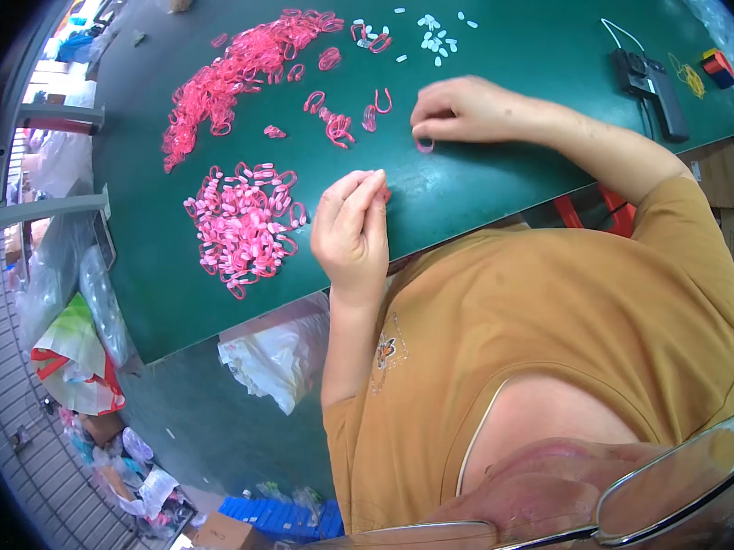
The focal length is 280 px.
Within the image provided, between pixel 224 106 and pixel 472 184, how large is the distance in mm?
405

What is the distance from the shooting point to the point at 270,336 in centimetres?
88.4

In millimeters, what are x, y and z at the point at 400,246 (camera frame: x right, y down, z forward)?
(43, -37, 365)

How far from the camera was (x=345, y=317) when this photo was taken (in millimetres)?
315

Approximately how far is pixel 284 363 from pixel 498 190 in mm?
774

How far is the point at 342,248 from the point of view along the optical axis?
0.815 feet

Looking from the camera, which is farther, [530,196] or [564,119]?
[530,196]

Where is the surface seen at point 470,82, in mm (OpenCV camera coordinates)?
(100, -194, 219)

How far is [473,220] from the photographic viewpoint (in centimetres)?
32.8

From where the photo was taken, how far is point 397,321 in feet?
0.986

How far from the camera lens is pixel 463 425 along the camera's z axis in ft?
0.556

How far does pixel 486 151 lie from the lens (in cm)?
31.1

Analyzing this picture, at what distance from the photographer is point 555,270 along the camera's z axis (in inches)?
7.88

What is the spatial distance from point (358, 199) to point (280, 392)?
2.399ft

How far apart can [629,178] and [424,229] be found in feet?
0.867

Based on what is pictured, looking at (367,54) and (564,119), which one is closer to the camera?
(564,119)

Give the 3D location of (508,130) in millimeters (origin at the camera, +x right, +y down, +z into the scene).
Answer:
(132, -139, 219)

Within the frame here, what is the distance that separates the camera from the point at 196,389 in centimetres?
179.0

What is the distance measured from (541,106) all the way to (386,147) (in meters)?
0.197

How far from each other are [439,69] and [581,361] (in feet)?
1.217

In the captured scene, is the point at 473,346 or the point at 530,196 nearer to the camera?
the point at 473,346
